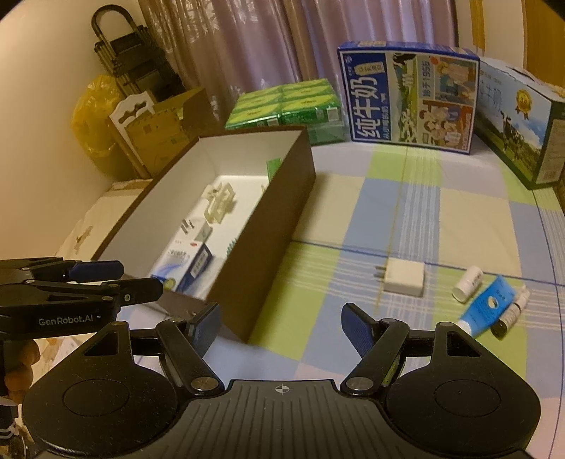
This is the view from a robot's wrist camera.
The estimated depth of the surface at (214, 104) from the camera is 167.0 centimeters.
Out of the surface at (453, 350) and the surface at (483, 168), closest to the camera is the surface at (453, 350).
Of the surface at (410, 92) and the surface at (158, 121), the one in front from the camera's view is the surface at (410, 92).
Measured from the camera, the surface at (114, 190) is 139.6 centimeters away.
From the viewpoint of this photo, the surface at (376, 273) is 34.4 centimeters away.
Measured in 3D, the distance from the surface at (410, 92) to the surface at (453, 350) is 51.1 centimeters.
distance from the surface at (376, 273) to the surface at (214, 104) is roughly 180.1 centimeters
